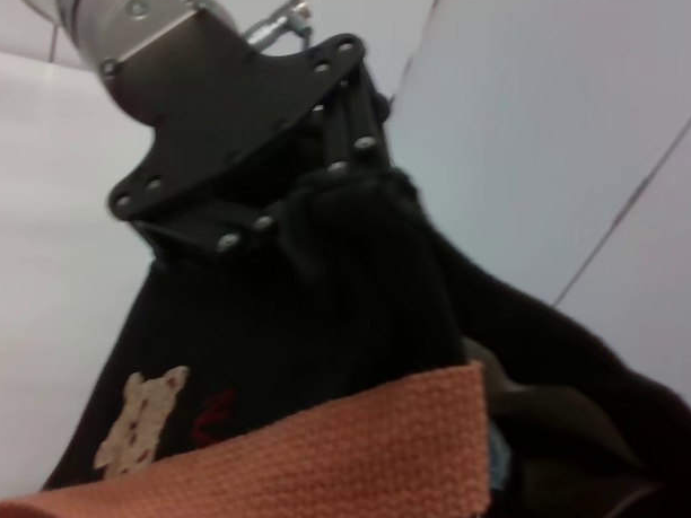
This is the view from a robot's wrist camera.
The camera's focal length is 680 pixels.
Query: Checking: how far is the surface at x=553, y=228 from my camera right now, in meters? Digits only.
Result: 0.612
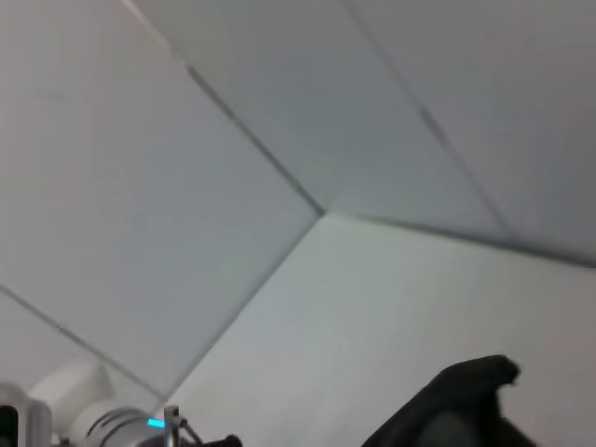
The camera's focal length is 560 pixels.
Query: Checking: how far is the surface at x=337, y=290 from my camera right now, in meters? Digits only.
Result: 0.799
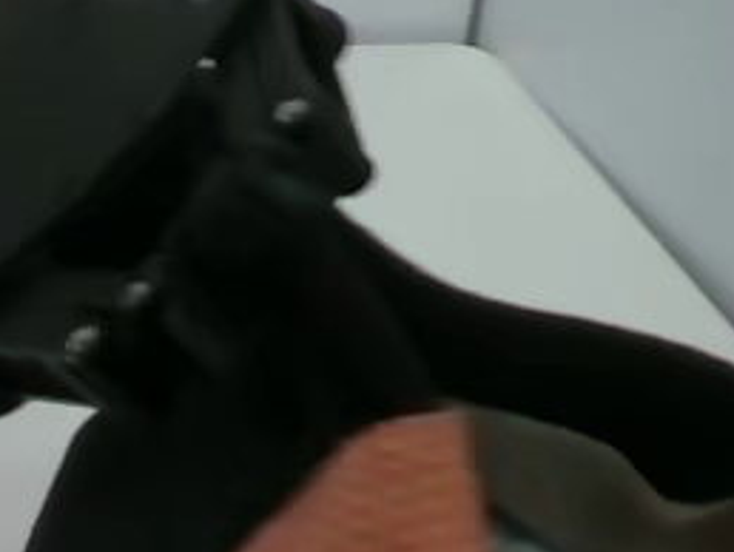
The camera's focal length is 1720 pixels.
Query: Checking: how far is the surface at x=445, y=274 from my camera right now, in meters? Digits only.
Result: 0.772
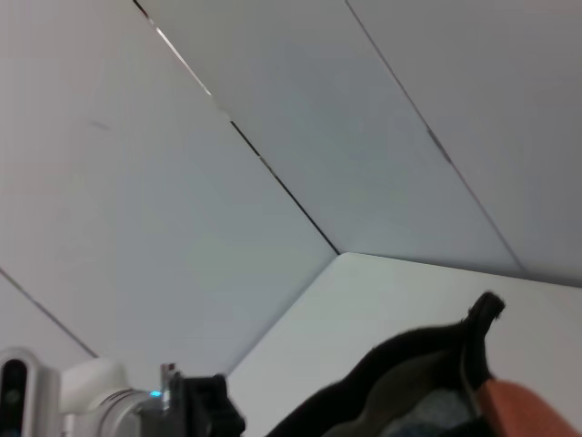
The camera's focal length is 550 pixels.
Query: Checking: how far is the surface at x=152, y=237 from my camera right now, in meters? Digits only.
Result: 0.859
